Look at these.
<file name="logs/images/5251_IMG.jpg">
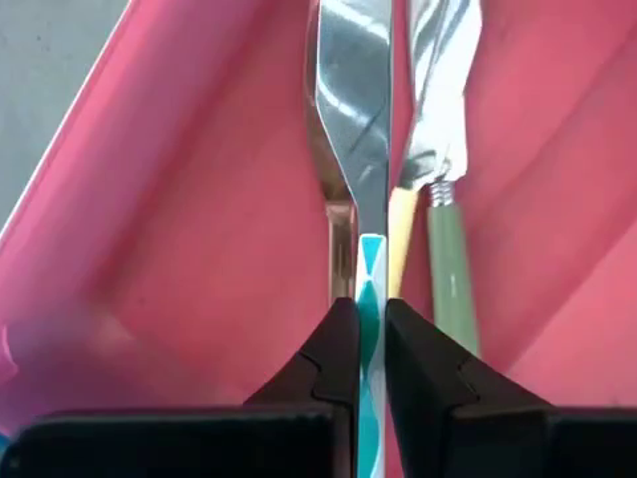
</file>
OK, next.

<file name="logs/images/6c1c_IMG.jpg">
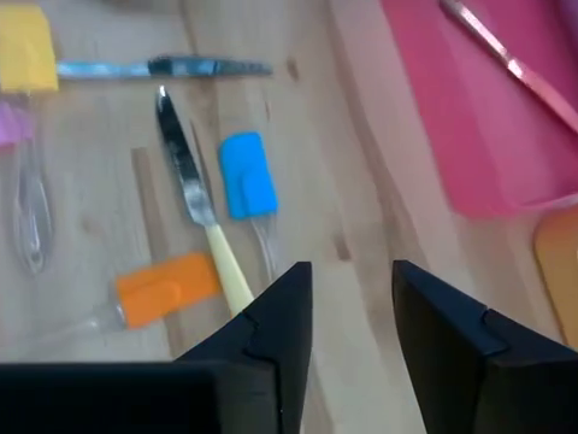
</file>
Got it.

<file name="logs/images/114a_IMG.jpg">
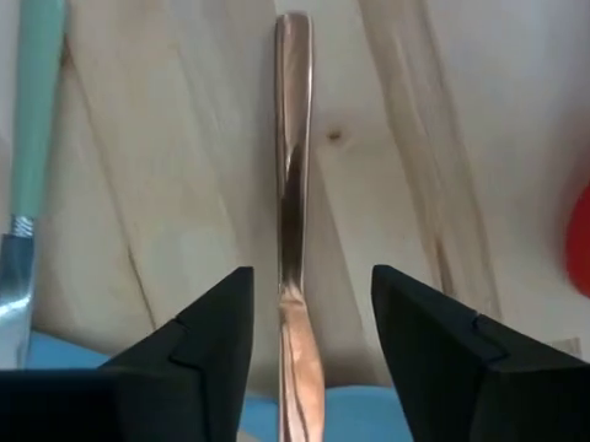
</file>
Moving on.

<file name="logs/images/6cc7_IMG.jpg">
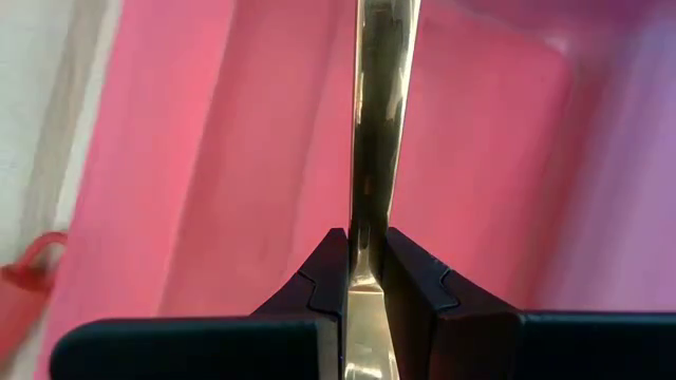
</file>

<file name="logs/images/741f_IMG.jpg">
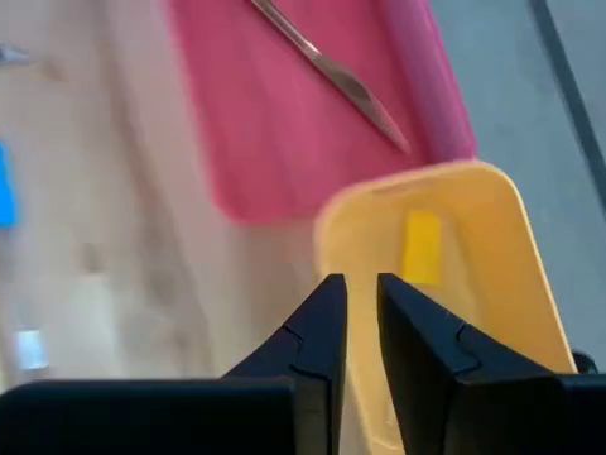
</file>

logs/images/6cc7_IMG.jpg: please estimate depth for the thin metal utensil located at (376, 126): Relative to the camera, the thin metal utensil located at (376, 126) sits at a depth of 0.082 meters.
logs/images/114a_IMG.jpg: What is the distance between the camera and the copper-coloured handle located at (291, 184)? The camera depth at the copper-coloured handle located at (291, 184) is 0.163 meters.
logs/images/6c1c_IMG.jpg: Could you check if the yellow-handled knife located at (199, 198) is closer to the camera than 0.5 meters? Yes
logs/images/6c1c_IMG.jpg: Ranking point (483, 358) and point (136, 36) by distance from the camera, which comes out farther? Of point (483, 358) and point (136, 36), the one farther from the camera is point (136, 36).
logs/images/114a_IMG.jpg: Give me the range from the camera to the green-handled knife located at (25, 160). From where the picture was taken, the green-handled knife located at (25, 160) is about 0.166 meters away.
